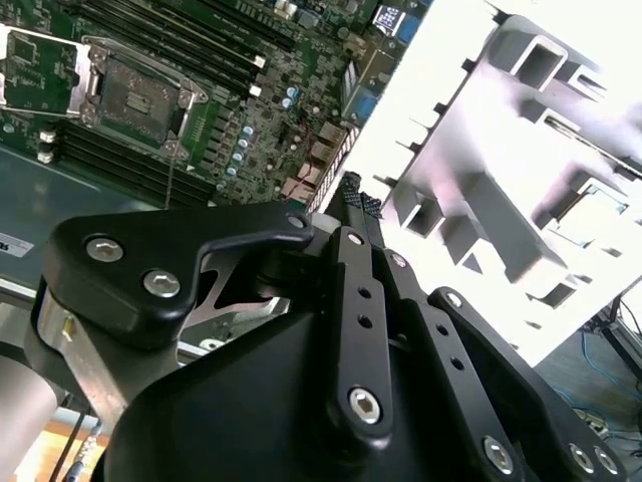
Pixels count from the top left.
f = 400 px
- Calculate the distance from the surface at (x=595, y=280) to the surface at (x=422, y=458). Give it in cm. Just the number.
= 47.3
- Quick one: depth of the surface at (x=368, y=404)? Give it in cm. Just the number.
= 6.5
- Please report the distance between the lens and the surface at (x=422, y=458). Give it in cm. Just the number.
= 6.8
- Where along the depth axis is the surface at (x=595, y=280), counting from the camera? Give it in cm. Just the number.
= 44.0
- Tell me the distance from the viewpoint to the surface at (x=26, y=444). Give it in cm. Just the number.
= 38.6
